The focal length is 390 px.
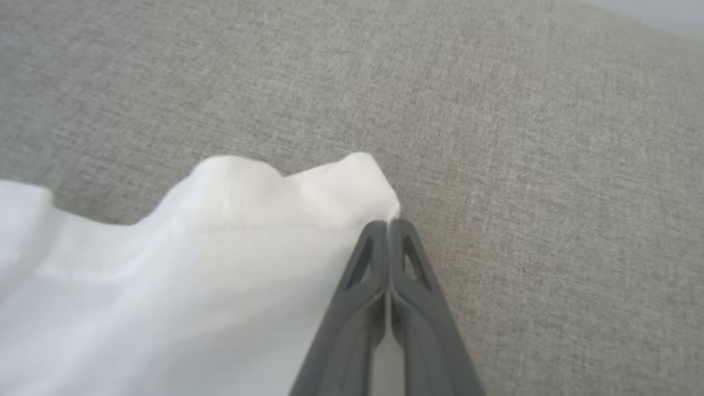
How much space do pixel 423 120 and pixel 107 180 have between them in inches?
3.70

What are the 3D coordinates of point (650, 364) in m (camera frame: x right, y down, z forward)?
(0.075, 0.042, 0.086)

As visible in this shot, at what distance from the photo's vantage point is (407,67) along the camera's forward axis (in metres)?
0.136

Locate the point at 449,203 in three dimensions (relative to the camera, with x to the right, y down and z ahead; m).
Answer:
(0.028, 0.001, 0.109)

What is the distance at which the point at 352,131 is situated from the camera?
12.3cm

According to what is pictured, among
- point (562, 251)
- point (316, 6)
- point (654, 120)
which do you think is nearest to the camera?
point (562, 251)

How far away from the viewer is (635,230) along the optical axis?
103 mm

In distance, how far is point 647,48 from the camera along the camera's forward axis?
145 millimetres

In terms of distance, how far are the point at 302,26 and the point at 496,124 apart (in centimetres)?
7.9

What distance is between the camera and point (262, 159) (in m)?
0.119

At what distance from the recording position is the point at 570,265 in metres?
0.099

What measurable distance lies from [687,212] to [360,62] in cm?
11.7

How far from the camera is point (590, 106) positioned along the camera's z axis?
12.7 cm

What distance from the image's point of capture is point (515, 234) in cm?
10.4

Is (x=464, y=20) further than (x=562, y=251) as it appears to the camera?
Yes

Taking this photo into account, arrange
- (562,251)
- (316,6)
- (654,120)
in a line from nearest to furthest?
(562,251)
(654,120)
(316,6)

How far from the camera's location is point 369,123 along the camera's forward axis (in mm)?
124

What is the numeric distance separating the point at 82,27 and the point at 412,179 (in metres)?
0.129

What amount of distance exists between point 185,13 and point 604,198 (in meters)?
0.157

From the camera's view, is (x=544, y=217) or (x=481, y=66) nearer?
(x=544, y=217)

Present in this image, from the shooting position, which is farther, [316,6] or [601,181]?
[316,6]

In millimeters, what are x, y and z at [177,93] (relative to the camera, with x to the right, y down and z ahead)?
(-55, -33, 132)

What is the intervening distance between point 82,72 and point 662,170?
0.191 metres
